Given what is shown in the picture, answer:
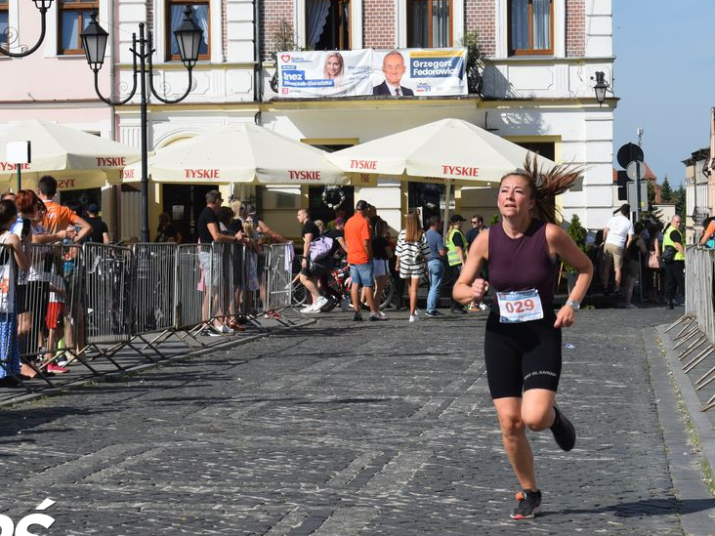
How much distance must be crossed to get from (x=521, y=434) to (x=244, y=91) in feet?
93.3

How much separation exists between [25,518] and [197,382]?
24.8 ft

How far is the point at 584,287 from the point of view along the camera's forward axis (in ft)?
26.9

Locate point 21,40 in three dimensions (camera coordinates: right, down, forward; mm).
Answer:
(-7757, -5249, 36379)

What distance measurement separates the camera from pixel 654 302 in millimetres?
32935

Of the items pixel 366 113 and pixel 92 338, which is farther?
pixel 366 113

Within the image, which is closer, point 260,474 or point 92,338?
point 260,474

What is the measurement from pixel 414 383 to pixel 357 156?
42.9 ft

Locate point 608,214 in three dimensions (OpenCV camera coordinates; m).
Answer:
(5.73, -1.23, 35.73)

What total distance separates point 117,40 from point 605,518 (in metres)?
29.5

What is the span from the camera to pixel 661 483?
9073 mm

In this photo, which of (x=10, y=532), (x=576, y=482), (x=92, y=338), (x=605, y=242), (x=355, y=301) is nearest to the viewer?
(x=10, y=532)

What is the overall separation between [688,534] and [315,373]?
8.80 metres

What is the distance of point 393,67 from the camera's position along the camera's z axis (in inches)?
1359

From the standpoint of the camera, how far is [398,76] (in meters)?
34.5

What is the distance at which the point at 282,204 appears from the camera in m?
35.6

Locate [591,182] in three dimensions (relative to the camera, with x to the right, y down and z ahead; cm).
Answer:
(530, -195, 3543)

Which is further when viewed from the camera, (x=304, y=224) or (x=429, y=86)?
(x=429, y=86)

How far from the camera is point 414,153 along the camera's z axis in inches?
1073

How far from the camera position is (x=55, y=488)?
8659mm

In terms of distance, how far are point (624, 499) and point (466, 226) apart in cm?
2653

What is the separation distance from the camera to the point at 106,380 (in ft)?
50.8

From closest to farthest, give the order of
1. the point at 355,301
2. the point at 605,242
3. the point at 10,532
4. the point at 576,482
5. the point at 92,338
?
the point at 10,532 < the point at 576,482 < the point at 92,338 < the point at 355,301 < the point at 605,242
